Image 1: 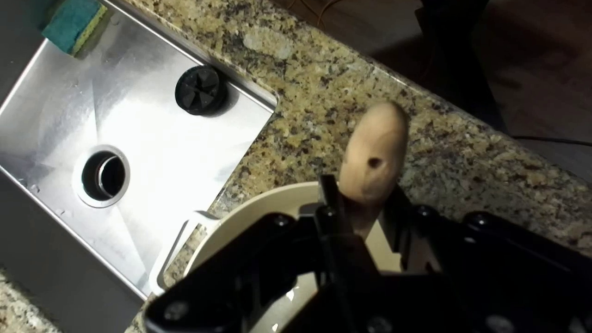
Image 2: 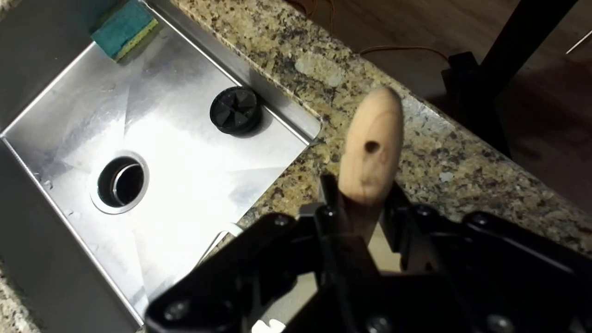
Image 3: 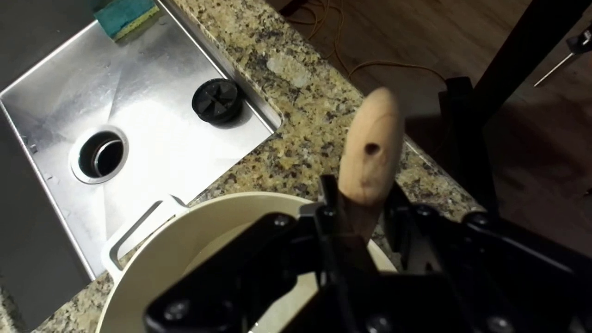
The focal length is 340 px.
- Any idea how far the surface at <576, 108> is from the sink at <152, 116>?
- About 53.0 inches.
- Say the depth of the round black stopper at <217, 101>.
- About 22.7 inches.
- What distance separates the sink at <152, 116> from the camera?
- About 24.6 inches.
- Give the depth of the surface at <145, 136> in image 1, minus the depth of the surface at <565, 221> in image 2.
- 11.2 inches.
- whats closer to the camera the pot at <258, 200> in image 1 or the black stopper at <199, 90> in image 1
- The pot.
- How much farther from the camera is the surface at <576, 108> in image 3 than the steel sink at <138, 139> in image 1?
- 22.4 inches.
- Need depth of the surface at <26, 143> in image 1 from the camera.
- About 25.1 inches.
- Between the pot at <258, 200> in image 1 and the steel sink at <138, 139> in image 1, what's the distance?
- About 16.7 inches.
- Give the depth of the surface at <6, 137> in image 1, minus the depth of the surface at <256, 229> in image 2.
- 20.6 inches.
